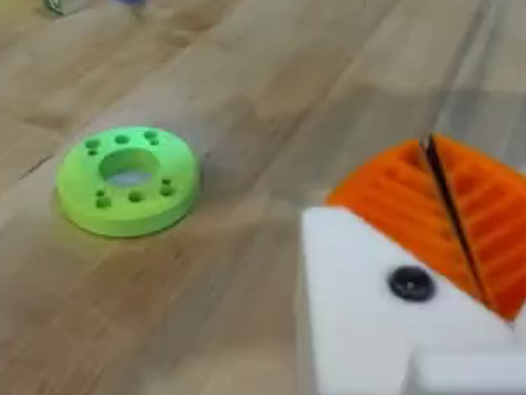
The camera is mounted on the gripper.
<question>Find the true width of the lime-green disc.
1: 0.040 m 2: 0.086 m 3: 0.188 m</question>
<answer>2</answer>
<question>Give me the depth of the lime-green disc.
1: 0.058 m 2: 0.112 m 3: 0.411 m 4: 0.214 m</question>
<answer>3</answer>
